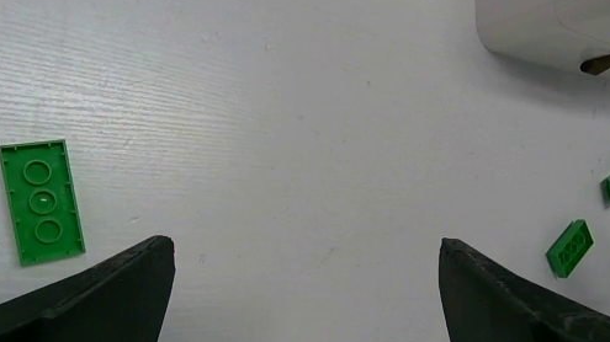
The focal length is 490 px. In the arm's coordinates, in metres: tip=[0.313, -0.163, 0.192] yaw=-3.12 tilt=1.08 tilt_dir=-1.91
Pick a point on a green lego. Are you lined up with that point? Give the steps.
Green lego: at (36, 167)
Going straight down, the gripper lands at: (153, 241)
Gap right in the picture ~ -0.065 m
Gap up in the picture ~ 0.039 m
Picture right, in the arm's axes = (cos(yaw), sin(yaw)) = (cos(-3.12), sin(-3.12)) = (-1.000, -0.022)
Picture up, in the arm's axes = (-sin(yaw), cos(yaw)) = (0.022, -1.000)
Move = gap right * picture right + gap up * picture up = -0.065 * (-1.000, -0.022) + 0.039 * (0.022, -1.000) = (0.066, -0.038) m
Goal = tip + move = (0.313, -0.163) + (0.066, -0.038) = (0.379, -0.201) m
Length of the move = sqrt(0.066**2 + (-0.038)**2) = 0.076 m
Lined up (within 0.02 m)? 0.076 >= 0.02, so no
